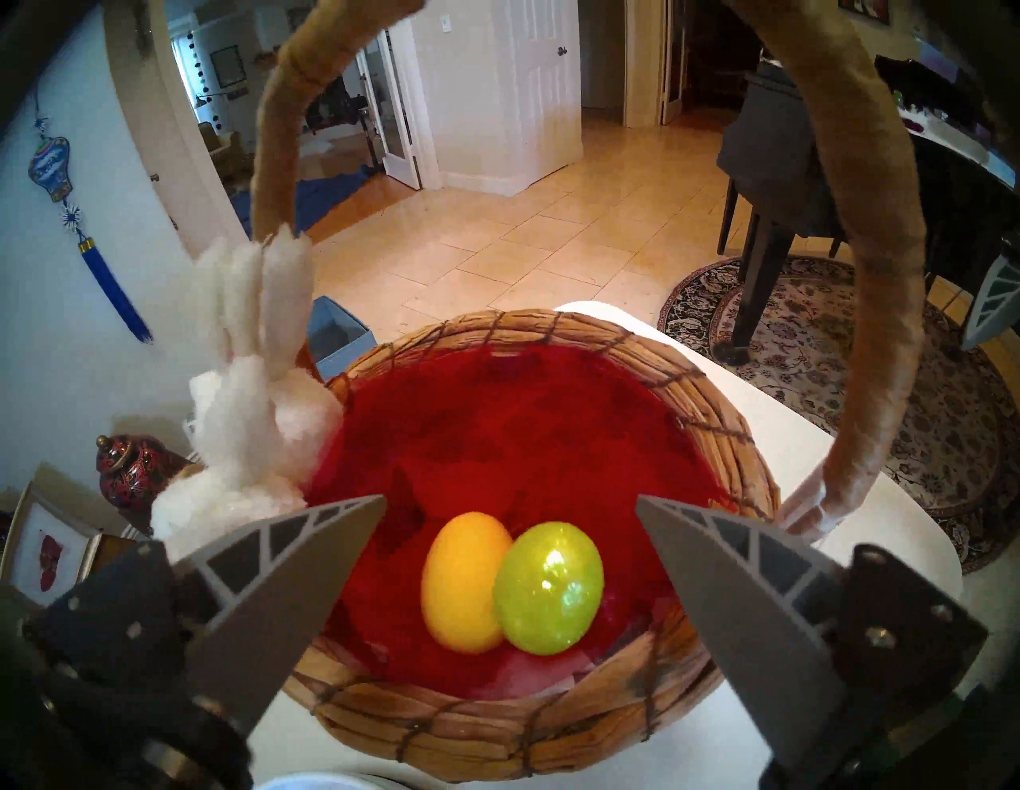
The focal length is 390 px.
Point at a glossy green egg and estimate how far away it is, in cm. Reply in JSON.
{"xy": [548, 587], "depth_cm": 11.1}
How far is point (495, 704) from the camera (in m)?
0.112
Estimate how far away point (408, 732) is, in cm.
10.3
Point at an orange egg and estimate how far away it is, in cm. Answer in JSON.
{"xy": [465, 579], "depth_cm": 13.6}
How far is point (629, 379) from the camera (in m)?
0.198
